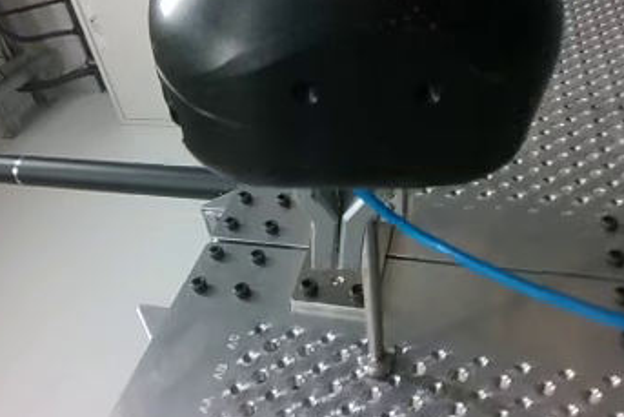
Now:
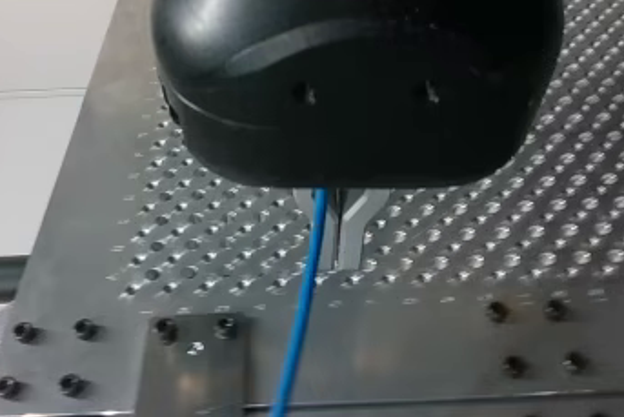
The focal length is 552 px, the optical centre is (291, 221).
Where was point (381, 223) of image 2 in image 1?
[521, 161]
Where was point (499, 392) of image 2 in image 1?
[597, 273]
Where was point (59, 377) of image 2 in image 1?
[264, 223]
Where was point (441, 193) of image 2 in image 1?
[580, 146]
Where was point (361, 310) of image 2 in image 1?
[490, 212]
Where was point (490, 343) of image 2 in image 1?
[598, 243]
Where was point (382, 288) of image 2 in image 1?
[512, 201]
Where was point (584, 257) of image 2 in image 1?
out of view
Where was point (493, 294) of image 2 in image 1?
[611, 213]
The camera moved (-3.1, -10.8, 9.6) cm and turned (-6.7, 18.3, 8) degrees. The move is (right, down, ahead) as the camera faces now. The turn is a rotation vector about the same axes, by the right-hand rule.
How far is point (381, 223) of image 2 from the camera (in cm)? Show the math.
In image 1: (521, 161)
Lens distortion: small
Without the rotation = (521, 161) rotated by (6.7, -18.3, -8) degrees = (322, 83)
Parallax in y = 83 - 223 = -140 px
Pixels from centre = 83 - 221 = -138 px
Depth = (focal length × move down - pixels from centre × move ahead) / parallax = (552 × (-10.8) - (-138) × 9.6) / (-140) = (-5961.6 - (-1324.8)) / (-140) = -4636.8 / (-140) = 33.1 cm
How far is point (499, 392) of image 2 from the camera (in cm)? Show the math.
In image 1: (597, 273)
Lens distortion: small
Without the rotation = (597, 273) rotated by (6.7, -18.3, -8) degrees = (395, 179)
Parallax in y = 179 - 392 = -213 px
Pixels from centre = 179 - 221 = -42 px
Depth = (focal length × move down - pixels from centre × move ahead) / parallax = (552 × (-10.8) - (-42) × 9.6) / (-213) = (-5961.6 - (-403.2)) / (-213) = -5558.4 / (-213) = 26.1 cm
